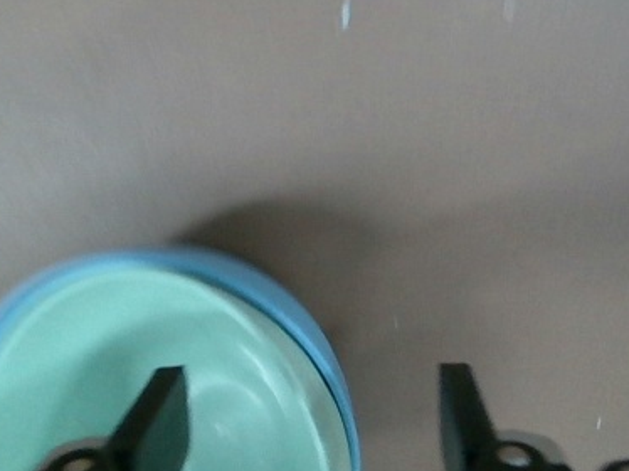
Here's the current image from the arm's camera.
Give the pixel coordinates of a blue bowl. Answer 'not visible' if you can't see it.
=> (310, 340)
